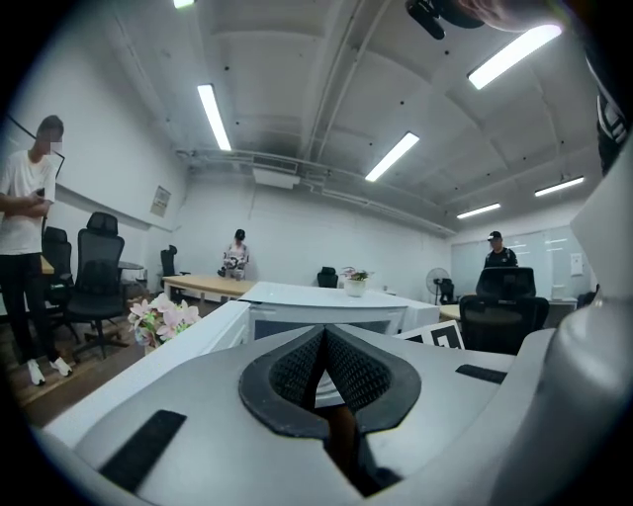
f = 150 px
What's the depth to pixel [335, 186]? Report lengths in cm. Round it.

Close to 369 cm.

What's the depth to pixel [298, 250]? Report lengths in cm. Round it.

Close to 348 cm.

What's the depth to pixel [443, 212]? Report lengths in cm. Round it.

Close to 466 cm.

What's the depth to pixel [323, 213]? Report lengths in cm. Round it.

Close to 370 cm.

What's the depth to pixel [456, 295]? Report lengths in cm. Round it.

Close to 391 cm.

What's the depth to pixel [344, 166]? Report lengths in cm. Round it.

Close to 345 cm.

